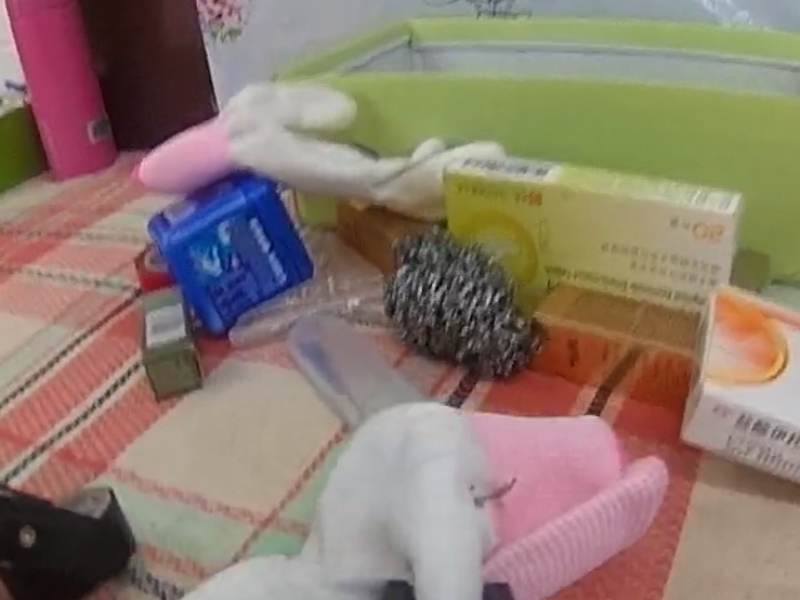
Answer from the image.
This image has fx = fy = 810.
If I pad the canvas so the blue tablet box at x=232, y=249 ends up centred, which side needs no padding, left or right?
Answer:
right
Which half of the picture (left or right) would you mask so that the part of the green carton at x=695, y=102 stays visible?
Answer:
left
Scanning sideways across the image, starting from which edge, right or left, would the blue tablet box at x=232, y=249 turn up later?
Answer:
right
